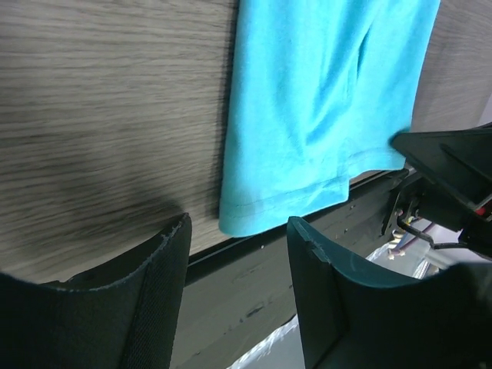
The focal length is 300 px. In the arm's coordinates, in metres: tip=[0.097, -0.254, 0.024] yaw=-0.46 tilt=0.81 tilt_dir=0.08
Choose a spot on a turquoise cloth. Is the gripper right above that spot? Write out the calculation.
Turquoise cloth: pixel (327, 71)
Where the gripper would land: (224, 213)
Gap right in the image ≈ 0.079 m
Gap up in the image ≈ 0.064 m
Image right, in the arm's axes = (cos(yaw), sin(yaw)) = (cos(-0.46), sin(-0.46)) = (0.896, -0.444)
Image up, in the arm's axes = (-sin(yaw), cos(yaw)) = (0.444, 0.896)
Move = gap right * image right + gap up * image up = 0.079 * (0.896, -0.444) + 0.064 * (0.444, 0.896) = (0.099, 0.022) m
New position = tip + move = (0.097, -0.254) + (0.099, 0.022) = (0.196, -0.232) m
Length of the move = sqrt(0.099^2 + 0.022^2) = 0.101 m
Lined up (within 0.02 m)? 0.101 >= 0.02, so no
